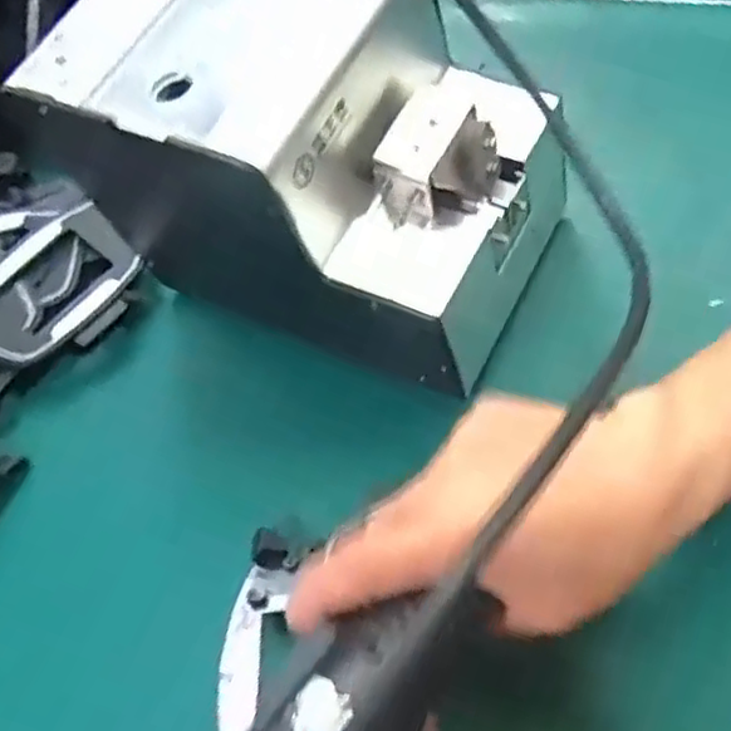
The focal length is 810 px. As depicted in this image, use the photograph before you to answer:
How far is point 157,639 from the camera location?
1.284 ft

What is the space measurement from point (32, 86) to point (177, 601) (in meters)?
0.228

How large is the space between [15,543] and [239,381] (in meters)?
0.128

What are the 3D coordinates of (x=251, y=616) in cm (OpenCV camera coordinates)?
(-4.5, 10.7, 34.9)

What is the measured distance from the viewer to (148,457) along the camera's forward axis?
16.49 inches

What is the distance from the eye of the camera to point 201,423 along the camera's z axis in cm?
41.7

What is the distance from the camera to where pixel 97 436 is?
1.403 ft

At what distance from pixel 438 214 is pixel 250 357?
0.132 metres

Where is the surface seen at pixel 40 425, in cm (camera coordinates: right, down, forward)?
(-15.7, 3.1, 43.4)

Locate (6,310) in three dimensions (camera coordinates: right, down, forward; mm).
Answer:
(-179, -26, 453)

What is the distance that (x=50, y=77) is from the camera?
329mm

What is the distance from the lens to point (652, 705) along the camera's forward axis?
0.299m

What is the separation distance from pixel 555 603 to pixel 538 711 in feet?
0.237

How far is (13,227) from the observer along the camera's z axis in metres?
0.476

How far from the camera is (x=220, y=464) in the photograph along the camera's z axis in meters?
0.408

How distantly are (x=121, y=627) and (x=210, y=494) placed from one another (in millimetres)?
72

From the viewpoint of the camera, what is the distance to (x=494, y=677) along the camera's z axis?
312mm
